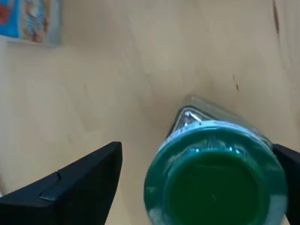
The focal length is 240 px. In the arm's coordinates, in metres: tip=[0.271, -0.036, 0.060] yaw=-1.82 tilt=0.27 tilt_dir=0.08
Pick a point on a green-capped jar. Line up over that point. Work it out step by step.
Green-capped jar: pixel (214, 187)
Going straight down, the gripper lands at: (193, 153)
Gap right in the picture ≈ 0.007 m
Gap up in the picture ≈ -0.001 m
Picture right, in the arm's axes = (cos(yaw), sin(yaw)) = (cos(-1.82), sin(-1.82)) = (-0.247, -0.969)
Picture up, in the arm's axes = (-sin(yaw), cos(yaw)) = (0.969, -0.247)
Move = gap right · picture right + gap up · picture up = 0.007 · (-0.247, -0.969) + (-0.001) · (0.969, -0.247) = (-0.003, -0.007) m
Target = tip + move = (0.271, -0.036) + (-0.003, -0.007) = (0.268, -0.043) m
Distance to move = √((-0.003)² + (-0.007)²) = 0.008 m
Lined up before moving (within 0.02 m)? 0.008 < 0.02, so yes
